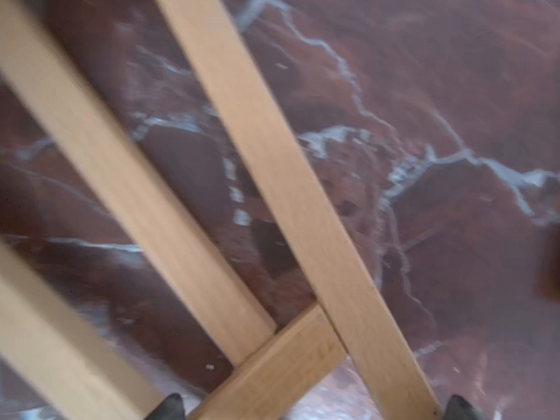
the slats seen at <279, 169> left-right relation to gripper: left
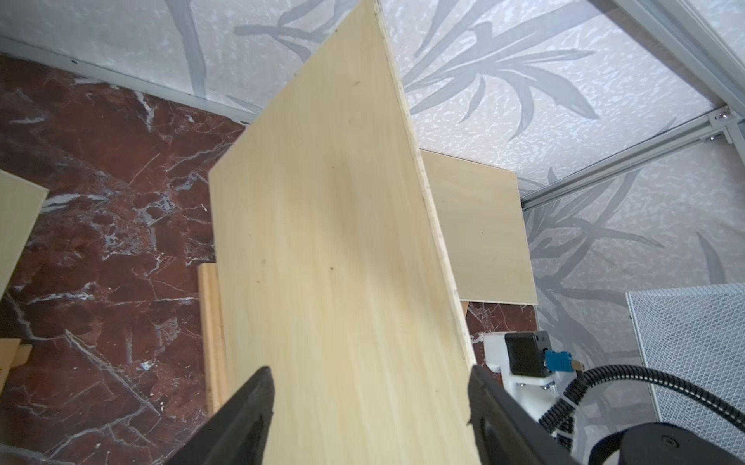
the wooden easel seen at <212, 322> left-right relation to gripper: left
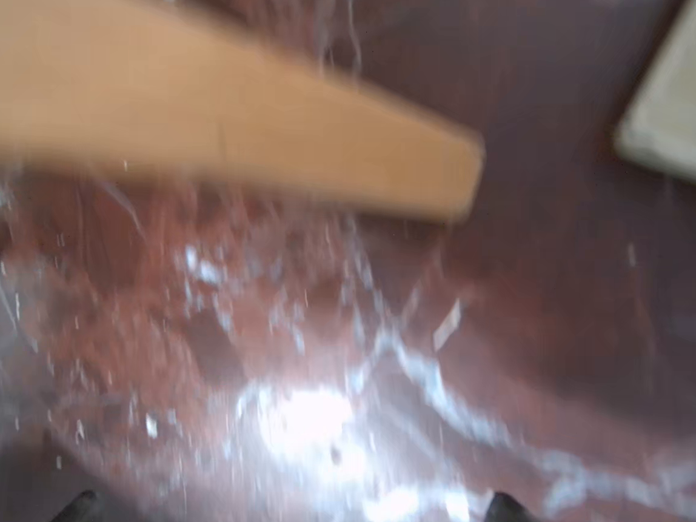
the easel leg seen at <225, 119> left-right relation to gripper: left
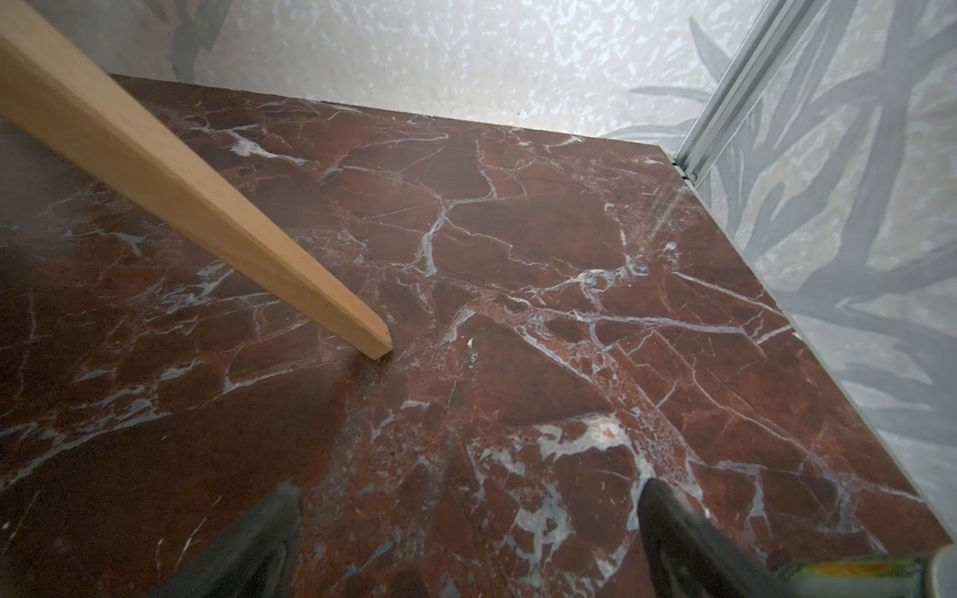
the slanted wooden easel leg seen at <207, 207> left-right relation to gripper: left
